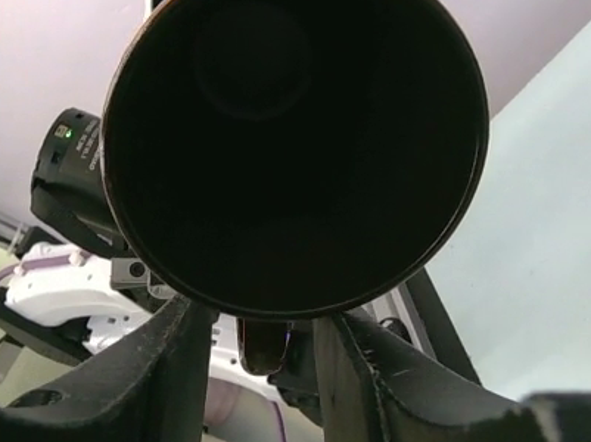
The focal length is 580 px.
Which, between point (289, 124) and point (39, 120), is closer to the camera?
point (289, 124)

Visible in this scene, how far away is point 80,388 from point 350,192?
0.08 meters

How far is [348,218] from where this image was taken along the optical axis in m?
0.13

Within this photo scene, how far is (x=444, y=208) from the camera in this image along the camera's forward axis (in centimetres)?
11.1

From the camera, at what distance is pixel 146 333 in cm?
10.0

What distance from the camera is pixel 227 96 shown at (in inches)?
6.26

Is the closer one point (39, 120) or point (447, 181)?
point (447, 181)

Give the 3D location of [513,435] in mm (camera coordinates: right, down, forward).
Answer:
(13, 13, 34)

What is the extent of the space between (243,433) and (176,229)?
2.394 ft

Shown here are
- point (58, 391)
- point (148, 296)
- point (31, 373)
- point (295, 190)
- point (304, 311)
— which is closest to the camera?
point (58, 391)

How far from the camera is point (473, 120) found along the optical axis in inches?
4.07

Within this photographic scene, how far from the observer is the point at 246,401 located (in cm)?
81.9

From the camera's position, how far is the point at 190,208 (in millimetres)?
126

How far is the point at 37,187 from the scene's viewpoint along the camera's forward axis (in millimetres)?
292

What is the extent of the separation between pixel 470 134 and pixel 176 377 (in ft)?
0.21

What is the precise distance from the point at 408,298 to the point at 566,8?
15.02 inches

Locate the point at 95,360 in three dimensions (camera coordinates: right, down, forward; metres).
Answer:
(-0.032, 0.022, 0.090)

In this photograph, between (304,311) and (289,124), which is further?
(289,124)

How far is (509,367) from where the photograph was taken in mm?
503

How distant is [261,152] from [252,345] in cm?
5.1

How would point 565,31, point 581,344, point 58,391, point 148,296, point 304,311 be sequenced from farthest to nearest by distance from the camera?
point 565,31 > point 581,344 > point 148,296 > point 304,311 > point 58,391

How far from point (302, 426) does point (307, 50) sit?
0.62 m

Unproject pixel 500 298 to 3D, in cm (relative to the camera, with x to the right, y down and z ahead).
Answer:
(19.2, 7.3, 55.0)
